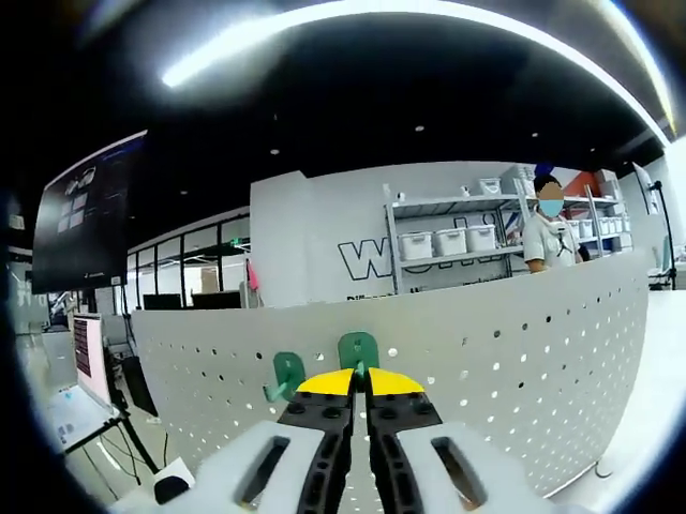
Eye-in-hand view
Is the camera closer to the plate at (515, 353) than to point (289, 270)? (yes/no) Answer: yes
